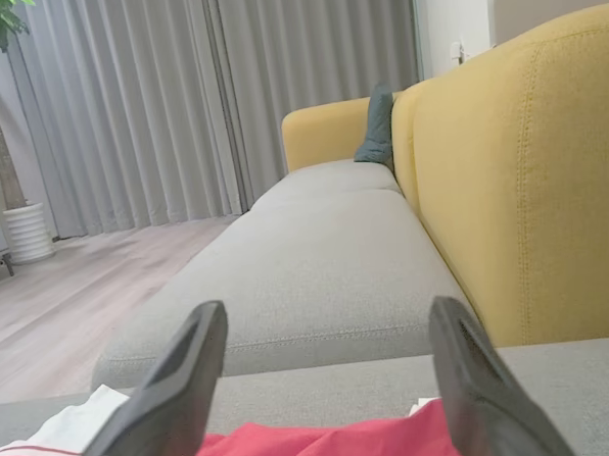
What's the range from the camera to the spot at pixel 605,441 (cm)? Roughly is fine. 30 centimeters.
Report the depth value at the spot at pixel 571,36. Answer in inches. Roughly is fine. 21 inches.
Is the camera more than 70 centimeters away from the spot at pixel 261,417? No.
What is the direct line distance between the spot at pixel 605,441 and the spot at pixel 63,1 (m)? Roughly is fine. 4.40 meters.
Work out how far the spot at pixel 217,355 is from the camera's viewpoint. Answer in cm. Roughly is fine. 10 centimeters.
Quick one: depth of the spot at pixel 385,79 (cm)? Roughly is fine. 372 centimeters.
